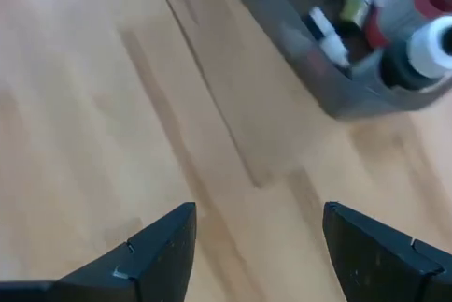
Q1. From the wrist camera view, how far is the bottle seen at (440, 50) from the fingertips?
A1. About 12.7 centimetres.

